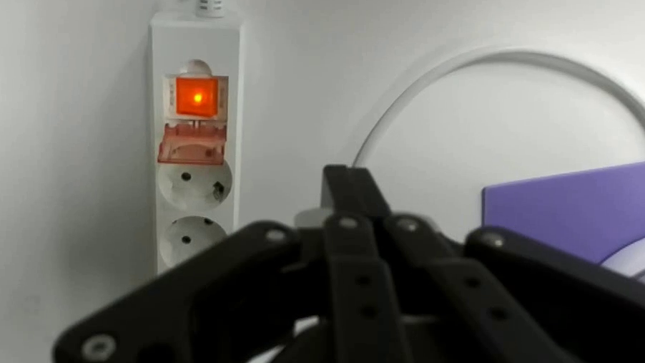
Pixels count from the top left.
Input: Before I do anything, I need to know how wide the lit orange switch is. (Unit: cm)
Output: 2.3 cm
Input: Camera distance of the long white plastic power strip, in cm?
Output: 30.2 cm
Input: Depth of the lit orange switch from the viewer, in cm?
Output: 27.7 cm
